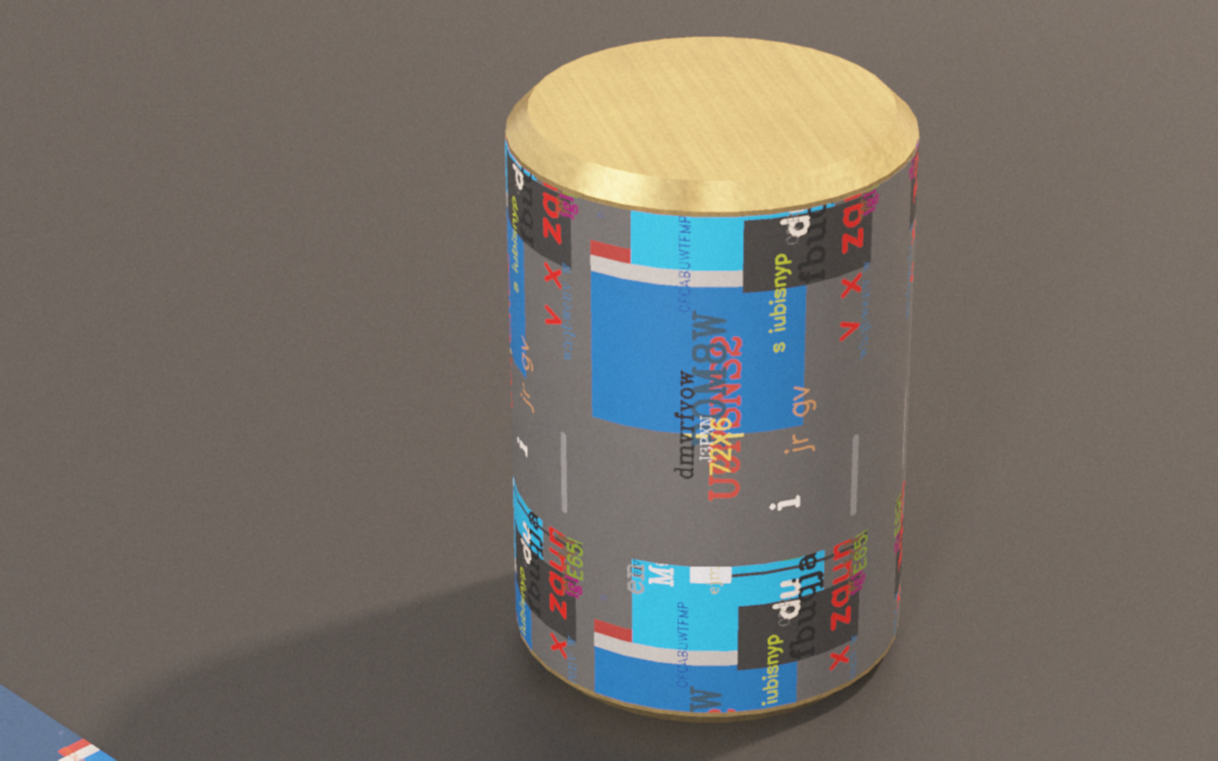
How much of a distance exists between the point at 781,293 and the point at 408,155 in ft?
0.956

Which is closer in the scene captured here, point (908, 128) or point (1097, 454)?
point (908, 128)

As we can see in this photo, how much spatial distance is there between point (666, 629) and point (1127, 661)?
94mm

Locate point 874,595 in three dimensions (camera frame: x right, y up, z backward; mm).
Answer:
(49, -40, -602)

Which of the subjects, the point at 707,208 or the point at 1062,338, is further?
the point at 1062,338

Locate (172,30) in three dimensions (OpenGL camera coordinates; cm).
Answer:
(-12.3, 9.8, -91.3)

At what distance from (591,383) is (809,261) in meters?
0.046

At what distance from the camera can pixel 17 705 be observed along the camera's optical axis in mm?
607

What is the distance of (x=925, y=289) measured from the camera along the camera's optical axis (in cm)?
76.3

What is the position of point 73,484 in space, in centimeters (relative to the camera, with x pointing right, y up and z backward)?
(-11.3, -2.2, -68.3)

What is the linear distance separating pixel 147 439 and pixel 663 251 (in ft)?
0.610

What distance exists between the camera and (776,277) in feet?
1.824

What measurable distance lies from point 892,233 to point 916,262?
0.208 meters

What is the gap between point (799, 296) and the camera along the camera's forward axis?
559mm

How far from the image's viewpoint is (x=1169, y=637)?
627 millimetres

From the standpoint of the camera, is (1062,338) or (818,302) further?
(1062,338)

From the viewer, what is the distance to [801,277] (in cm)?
55.8

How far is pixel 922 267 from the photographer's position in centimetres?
77.3

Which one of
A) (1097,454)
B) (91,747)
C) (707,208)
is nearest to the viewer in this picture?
(707,208)

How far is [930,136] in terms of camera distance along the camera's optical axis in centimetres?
84.3

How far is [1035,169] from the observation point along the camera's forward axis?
2.703ft

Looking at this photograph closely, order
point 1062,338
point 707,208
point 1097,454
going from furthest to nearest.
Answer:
point 1062,338, point 1097,454, point 707,208

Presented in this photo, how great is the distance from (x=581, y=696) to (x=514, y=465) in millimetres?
45
